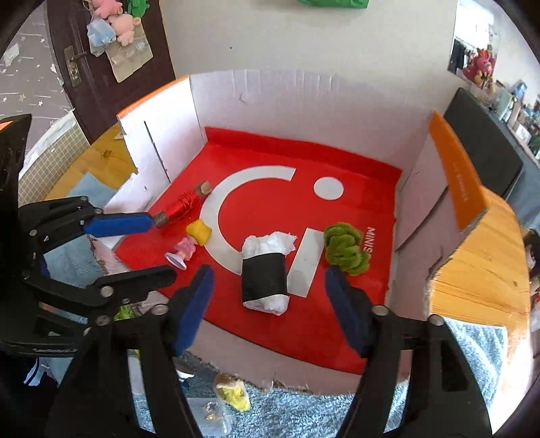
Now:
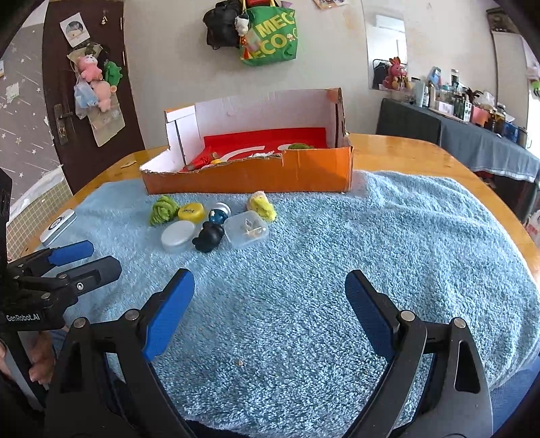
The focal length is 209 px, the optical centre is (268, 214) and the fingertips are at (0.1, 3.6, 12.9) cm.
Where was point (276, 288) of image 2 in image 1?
out of view
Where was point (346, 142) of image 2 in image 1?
[426, 305]
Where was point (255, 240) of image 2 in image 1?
[215, 427]
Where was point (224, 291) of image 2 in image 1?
out of view
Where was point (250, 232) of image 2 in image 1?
[211, 419]
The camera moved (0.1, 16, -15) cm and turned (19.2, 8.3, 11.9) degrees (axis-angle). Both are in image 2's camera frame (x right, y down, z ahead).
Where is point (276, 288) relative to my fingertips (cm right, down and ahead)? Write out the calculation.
In image 1: out of view, so can't triangulate
Depth by eye ≈ 13.7 cm
Right of the camera ≈ 0.6 cm
Down from the camera ≈ 5.1 cm
From the fingertips = (right, down, depth) − fingertips = (0.6, 5.1, 13.7) − (0.1, 3.6, 12.9) = (0.5, 1.5, 0.8) cm
Would closing now pinch that exact spot? maybe
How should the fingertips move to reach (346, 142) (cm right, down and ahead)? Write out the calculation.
In image 1: (426, 305)
Lens distortion: too large to triangulate
Depth by eye ≈ 23.0 cm
Right of the camera ≈ 9.4 cm
Down from the camera ≈ -8.8 cm
From the fingertips = (right, down, depth) − fingertips = (9.4, -8.8, 23.0) − (0.1, 3.6, 12.9) = (9.3, -12.4, 10.1) cm
Would closing now pinch that exact spot? no
